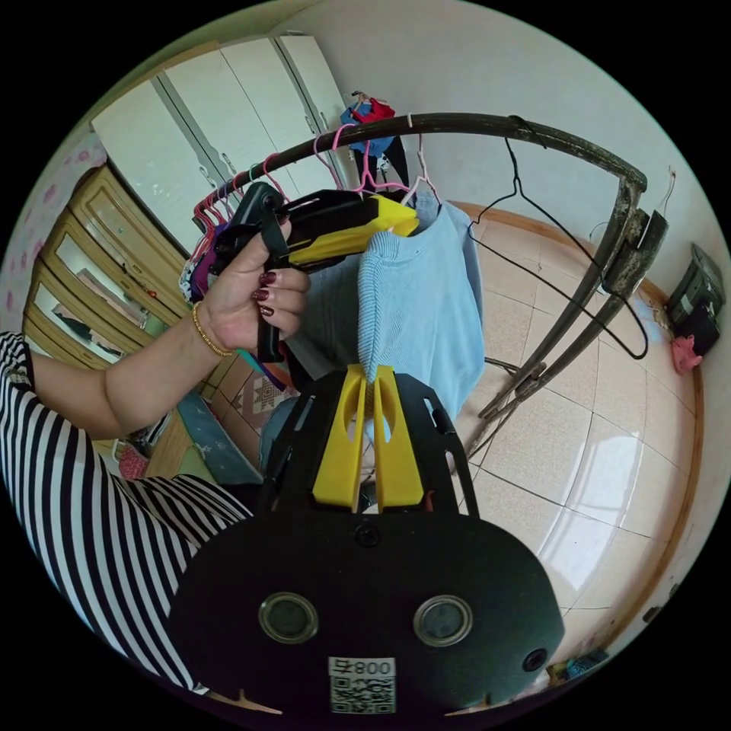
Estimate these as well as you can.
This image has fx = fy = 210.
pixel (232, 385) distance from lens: 137 cm
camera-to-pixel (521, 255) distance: 118 cm
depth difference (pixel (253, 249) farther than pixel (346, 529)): 10 cm
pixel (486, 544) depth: 4 cm
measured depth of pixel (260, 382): 131 cm
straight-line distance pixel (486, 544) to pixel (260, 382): 148 cm
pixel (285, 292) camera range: 17 cm
